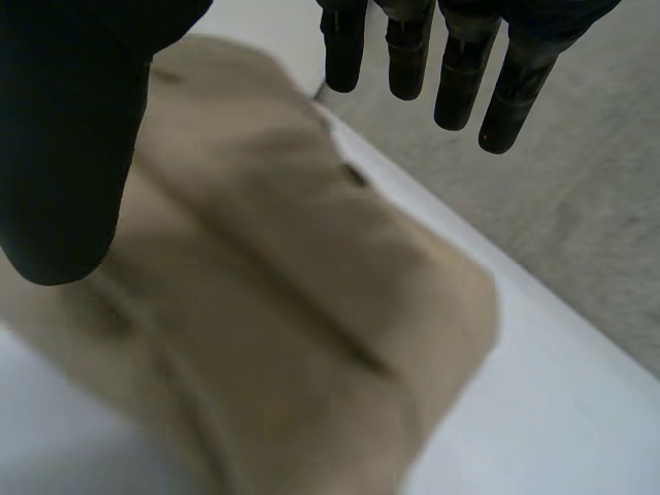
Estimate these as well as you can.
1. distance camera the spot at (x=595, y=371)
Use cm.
Its depth is about 40.5 centimetres.
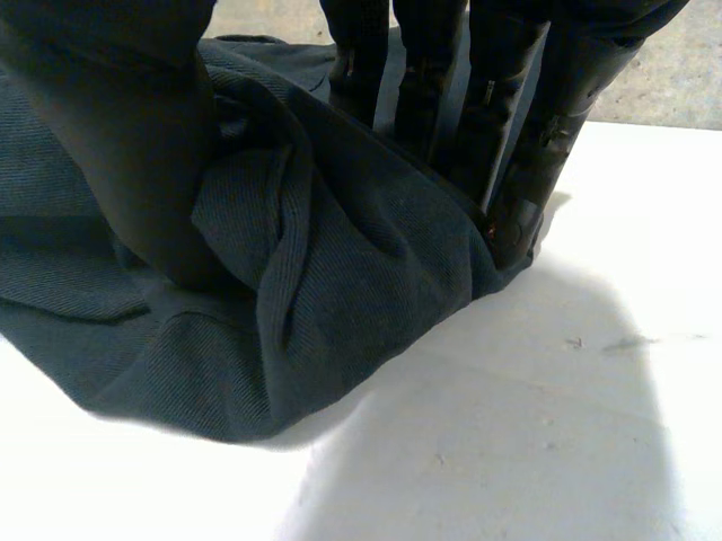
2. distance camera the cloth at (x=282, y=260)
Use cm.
Its depth is about 7.7 centimetres.
